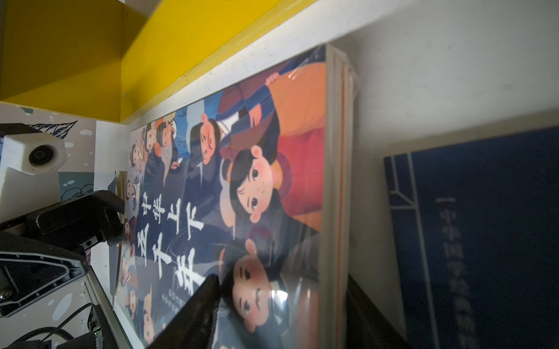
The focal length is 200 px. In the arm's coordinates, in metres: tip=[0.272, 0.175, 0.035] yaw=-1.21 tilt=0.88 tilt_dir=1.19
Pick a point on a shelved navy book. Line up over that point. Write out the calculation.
Shelved navy book: pixel (474, 194)
Spot straight below the gripper: (276, 283)
Error right in the picture ~ 0.071 m
Error up in the picture ~ 0.042 m
Picture right, in the arm's axes = (cos(yaw), sin(yaw)) = (cos(-1.21), sin(-1.21)) = (0.353, -0.936)
Picture up, in the arm's axes = (-sin(yaw), cos(yaw)) = (0.936, 0.353)
Move = error right * picture right + error up * picture up = 0.071 * (0.353, -0.936) + 0.042 * (0.936, 0.353) = (0.064, -0.052) m
New position = tip + move = (0.272, 0.175) + (0.064, -0.052) = (0.336, 0.123) m
Length of the move = sqrt(0.064**2 + (-0.052)**2) = 0.082 m
Lined up to begin with (within 0.02 m)? 0.082 >= 0.02, so no
